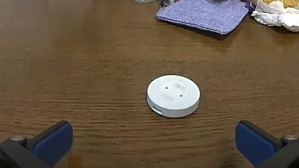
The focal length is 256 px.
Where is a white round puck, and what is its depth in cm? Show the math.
Position in the image: (173, 96)
Edges: (146, 95), (200, 98)
Apparent size = sqrt((200 - 146)^2 + (98 - 95)^2) = 54 px
Real size: about 4.0 cm
Distance = focal length * real size / apparent size = 256 * 4.0 / 54 = 19.0 cm
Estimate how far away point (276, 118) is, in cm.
18.4
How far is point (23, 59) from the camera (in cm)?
24.4
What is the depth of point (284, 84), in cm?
22.1
